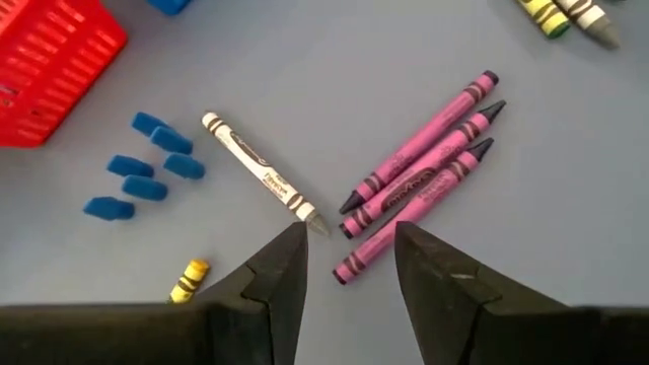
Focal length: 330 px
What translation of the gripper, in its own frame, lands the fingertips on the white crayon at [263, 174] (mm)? left 40 millimetres; up 4 millimetres; forward 52 millimetres
